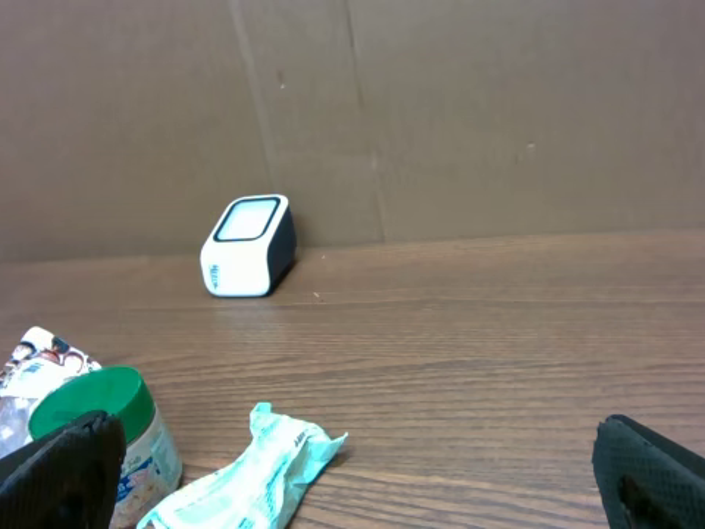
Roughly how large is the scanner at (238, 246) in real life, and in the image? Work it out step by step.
Actual size ≈ 11.2 cm
Edges: (203, 246), (295, 246)
Size in the image = 295 - 203 = 92 px
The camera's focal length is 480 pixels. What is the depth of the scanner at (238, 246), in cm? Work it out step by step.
Depth = focal length · actual size / size in the image = 480 · 11.2 / 92 = 58.4 cm
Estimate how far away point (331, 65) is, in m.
0.568
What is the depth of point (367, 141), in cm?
60.0
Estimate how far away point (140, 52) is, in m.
0.623
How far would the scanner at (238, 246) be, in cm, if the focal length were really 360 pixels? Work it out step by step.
Depth = focal length · actual size / size in the image = 360 · 11.2 / 92 = 43.8 cm
